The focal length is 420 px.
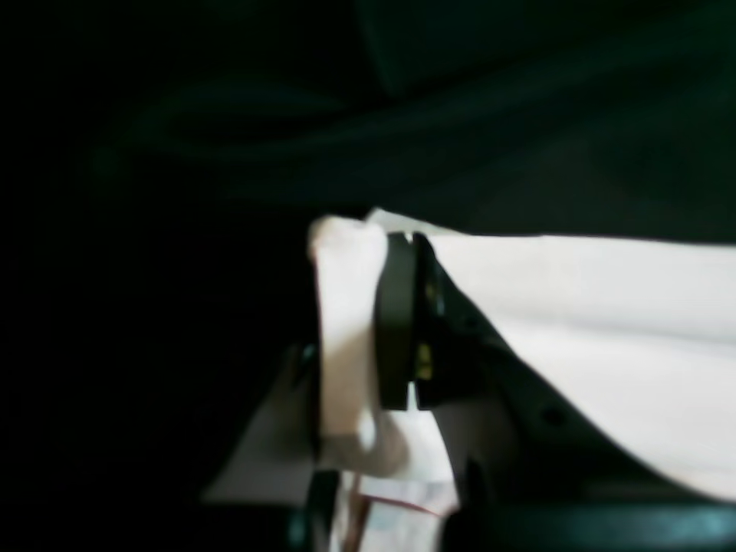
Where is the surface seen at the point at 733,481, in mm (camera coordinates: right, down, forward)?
(143, 81, 154)

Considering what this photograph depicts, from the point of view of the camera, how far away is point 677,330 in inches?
6.34

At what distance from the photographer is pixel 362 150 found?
19.6 centimetres

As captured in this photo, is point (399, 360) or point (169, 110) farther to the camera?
point (169, 110)

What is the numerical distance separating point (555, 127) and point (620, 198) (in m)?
0.04

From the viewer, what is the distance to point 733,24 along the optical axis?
18.8cm

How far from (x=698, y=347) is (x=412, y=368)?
0.445 feet

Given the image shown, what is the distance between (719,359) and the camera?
0.520ft

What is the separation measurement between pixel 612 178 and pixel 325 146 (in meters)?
0.13

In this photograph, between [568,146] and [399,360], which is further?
[568,146]

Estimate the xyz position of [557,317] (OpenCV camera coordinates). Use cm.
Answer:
(7.7, 1.7, 16.5)

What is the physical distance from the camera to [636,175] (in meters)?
0.18

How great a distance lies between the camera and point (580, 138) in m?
0.19

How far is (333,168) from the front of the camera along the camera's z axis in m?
0.20

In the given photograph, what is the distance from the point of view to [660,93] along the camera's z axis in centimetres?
18.8

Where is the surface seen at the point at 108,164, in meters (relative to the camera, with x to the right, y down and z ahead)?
(-0.124, -0.053, 0.205)

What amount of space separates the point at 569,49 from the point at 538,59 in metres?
0.02

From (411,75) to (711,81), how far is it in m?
0.14

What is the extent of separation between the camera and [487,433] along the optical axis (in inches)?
2.77

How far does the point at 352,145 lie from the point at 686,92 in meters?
0.16

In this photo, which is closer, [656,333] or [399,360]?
[399,360]
